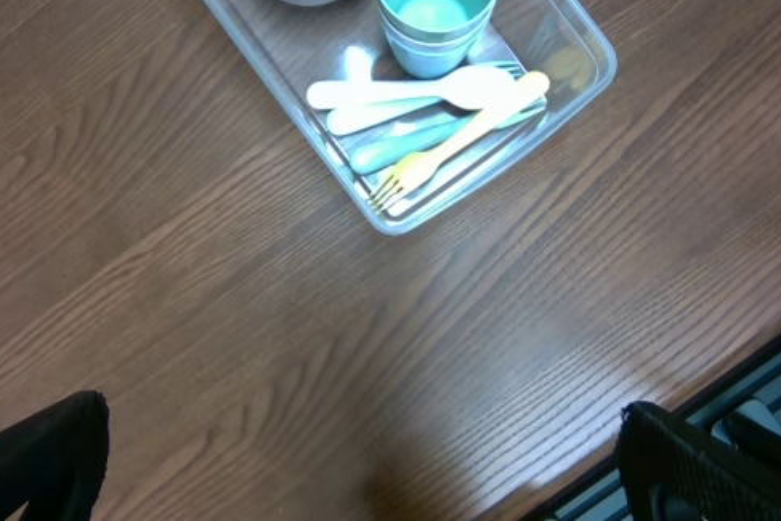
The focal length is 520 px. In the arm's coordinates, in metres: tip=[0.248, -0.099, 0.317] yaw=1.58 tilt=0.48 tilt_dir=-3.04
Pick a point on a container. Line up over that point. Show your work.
Container: at (305, 45)
Spot straight below the gripper: (382, 283)
Error right in the image ~ -0.066 m
Error up in the image ~ 0.194 m
Image right, in the arm's axes = (cos(yaw), sin(yaw)) = (cos(1.58), sin(1.58)) = (-0.009, 1.000)
Image up, in the arm's axes = (-sin(yaw), cos(yaw)) = (-1.000, -0.009)
Move = error right * image right + error up * image up = -0.066 * (-0.009, 1.000) + 0.194 * (-1.000, -0.009) = (-0.193, -0.068) m
New position = tip + move = (0.248, -0.099) + (-0.193, -0.068) = (0.055, -0.167) m
Distance to move = sqrt((-0.193)**2 + (-0.068)**2) = 0.205 m
Lined up already (within 0.02 m)? 0.205 >= 0.02, so no
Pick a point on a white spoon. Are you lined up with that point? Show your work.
White spoon: at (477, 85)
Spot straight below the gripper: (382, 283)
Error right in the image ~ 0.070 m
Error up in the image ~ 0.153 m
Image right, in the arm's axes = (cos(yaw), sin(yaw)) = (cos(1.58), sin(1.58)) = (-0.009, 1.000)
Image up, in the arm's axes = (-sin(yaw), cos(yaw)) = (-1.000, -0.009)
Move = error right * image right + error up * image up = 0.070 * (-0.009, 1.000) + 0.153 * (-1.000, -0.009) = (-0.154, 0.069) m
New position = tip + move = (0.248, -0.099) + (-0.154, 0.069) = (0.094, -0.030) m
Distance to move = sqrt((-0.154)**2 + 0.069**2) = 0.169 m
Lined up (within 0.02 m)? 0.169 >= 0.02, so no
